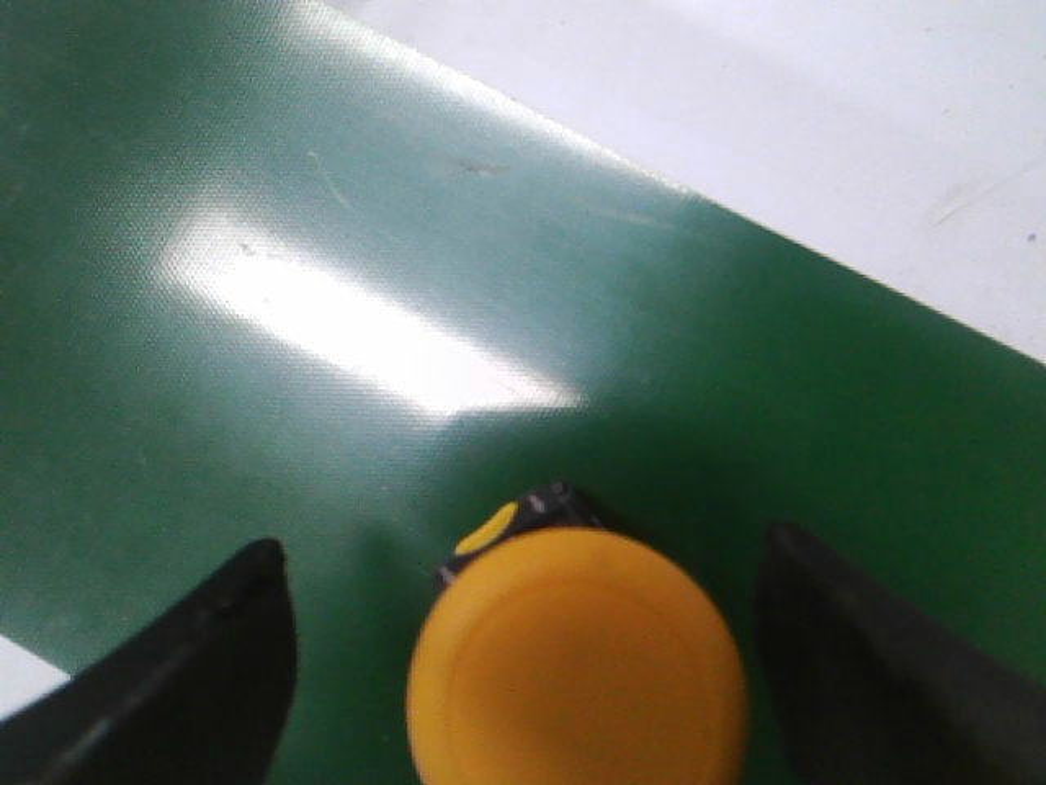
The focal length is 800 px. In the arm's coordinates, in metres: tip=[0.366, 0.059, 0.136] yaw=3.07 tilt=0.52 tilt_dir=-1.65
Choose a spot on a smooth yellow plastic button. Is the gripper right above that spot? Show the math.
Smooth yellow plastic button: at (576, 663)
Where the gripper would land: (538, 594)
Offset right in the picture ~ 0.004 m
Offset up in the picture ~ -0.006 m
Picture right, in the arm's axes = (cos(yaw), sin(yaw)) = (cos(3.07), sin(3.07)) = (-0.997, 0.072)
Picture up, in the arm's axes = (-sin(yaw), cos(yaw)) = (-0.072, -0.997)
Move = offset right * picture right + offset up * picture up = 0.004 * (-0.997, 0.072) + (-0.006) * (-0.072, -0.997) = (-0.004, 0.006) m
New position = tip + move = (0.366, 0.059) + (-0.004, 0.006) = (0.362, 0.065) m
Distance to move = sqrt((-0.004)**2 + 0.006**2) = 0.007 m
Lined up (within 0.02 m)? 0.007 < 0.02, so yes
